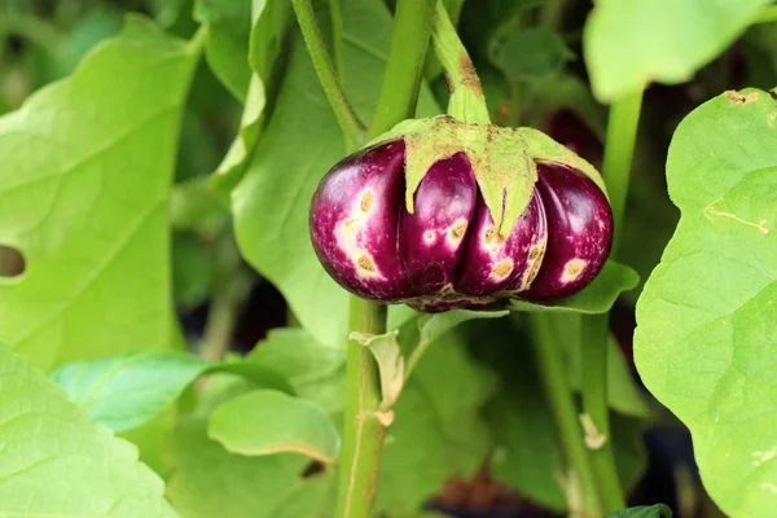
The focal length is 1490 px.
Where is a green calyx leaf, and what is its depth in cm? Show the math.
Location: (486, 159)
Opposite edges: (372, 141), (602, 183)
Apparent span = sqrt((602 - 372)**2 + (183 - 141)**2) = 234 px
Actual span ~ 6.2 cm
Depth = focal length * actual span / apparent span = 1490 * 6.2 / 234 = 39.5 cm
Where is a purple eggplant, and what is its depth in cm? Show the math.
Location: (455, 233)
Opposite edges: (310, 223), (608, 246)
Apparent span = sqrt((608 - 310)**2 + (246 - 223)**2) = 299 px
Actual span ~ 7.9 cm
Depth = focal length * actual span / apparent span = 1490 * 7.9 / 299 = 39.4 cm
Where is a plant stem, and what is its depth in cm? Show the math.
Location: (601, 324)
Opposite edges: (605, 510), (620, 99)
Apparent span = sqrt((620 - 605)**2 + (510 - 99)**2) = 411 px
Actual span ~ 13.1 cm
Depth = focal length * actual span / apparent span = 1490 * 13.1 / 411 = 47.5 cm
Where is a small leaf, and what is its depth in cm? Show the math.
Location: (146, 383)
Opposite edges: (58, 383), (281, 376)
Apparent span = sqrt((281 - 58)**2 + (383 - 376)**2) = 223 px
Actual span ~ 7.4 cm
Depth = focal length * actual span / apparent span = 1490 * 7.4 / 223 = 49.4 cm
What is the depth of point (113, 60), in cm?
57.2
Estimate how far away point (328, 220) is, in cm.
39.6
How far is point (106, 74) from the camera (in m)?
0.574
